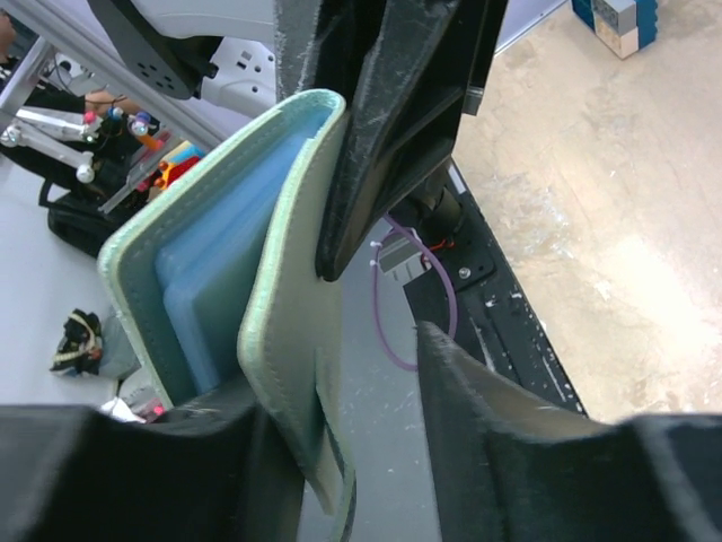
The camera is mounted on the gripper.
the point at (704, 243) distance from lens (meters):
0.401
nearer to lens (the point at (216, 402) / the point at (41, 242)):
point at (216, 402)
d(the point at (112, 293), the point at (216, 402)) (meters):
0.026
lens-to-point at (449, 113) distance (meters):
0.158
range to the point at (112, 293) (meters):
0.068
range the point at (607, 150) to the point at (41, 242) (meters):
2.891
